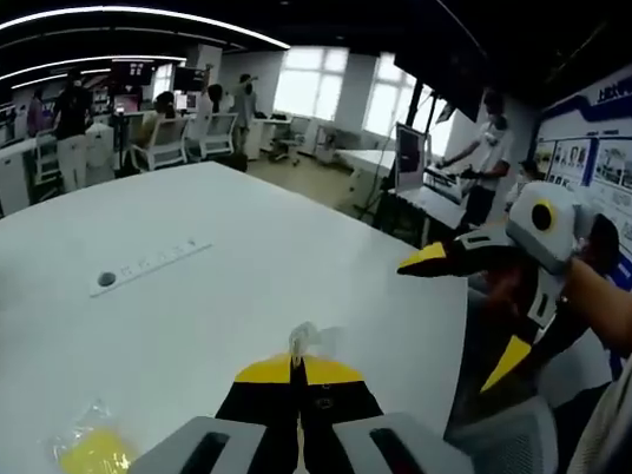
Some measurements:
In this image, which is closer: pixel [334, 189] or pixel [440, 324]? Tell me briefly. Answer: Looks like pixel [440, 324].
Depth comparison between pixel [223, 169] and pixel [265, 47]: which is farther? Tell me briefly. Answer: Pixel [265, 47] lies farther out.
Pixel [476, 117] — depth in centimetres? Tell me briefly. Answer: Around 86.6 cm.
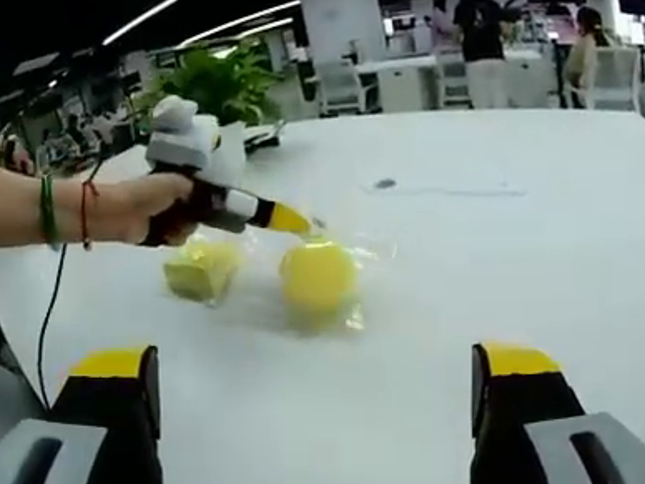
In this image, which is closer: pixel [216, 283] or pixel [554, 296]? Tell me briefly. Answer: Looks like pixel [554, 296].
Depth comparison between pixel [261, 12] and pixel [118, 203]: which is farther? Tell me briefly. Answer: Pixel [261, 12] lies farther out.
Pixel [92, 330] — depth in centimetres? Tell me briefly. Answer: Around 39.4 cm.
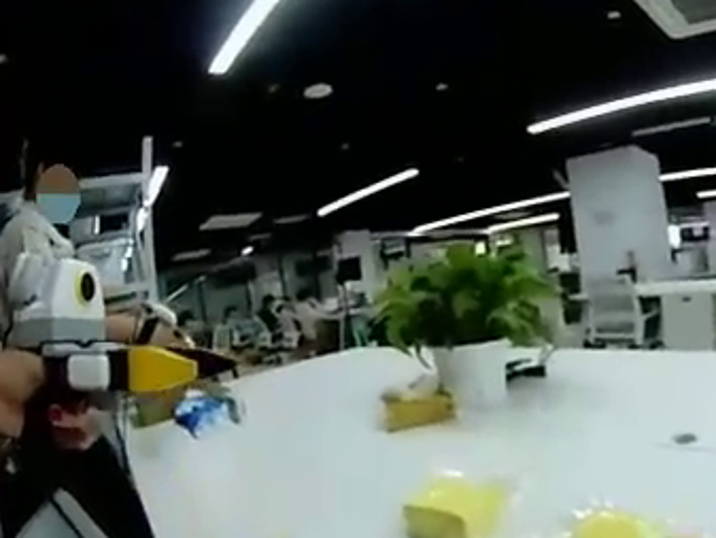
In this image, which is closer: pixel [226, 281] or pixel [213, 105]? Tell me briefly. Answer: Looks like pixel [213, 105].
Depth comparison between pixel [481, 373] and pixel [700, 28]: which is farther? Tell me briefly. Answer: Pixel [700, 28] lies farther out.
Pixel [402, 439] — depth in centimetres? Tell me briefly. Answer: Around 73.2 cm.
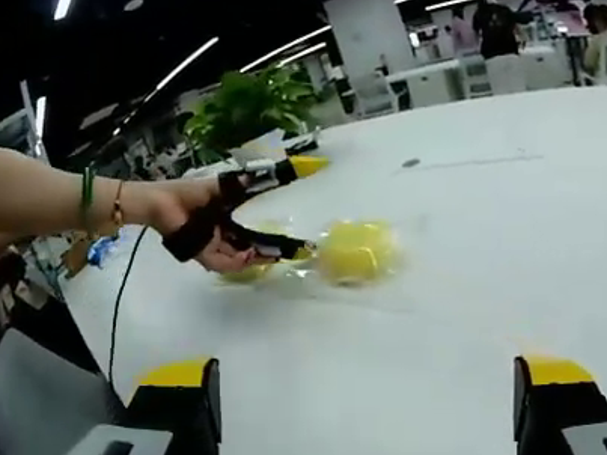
In this image, which is closer: pixel [559, 246] or pixel [161, 326]? Tell me briefly. Answer: Looks like pixel [559, 246].
Depth comparison between pixel [482, 15] and pixel [404, 380]: which is farther? Tell me briefly. Answer: Pixel [482, 15] lies farther out.
Pixel [368, 131] — depth in centimetres? Tell me briefly. Answer: Around 99.2 cm.
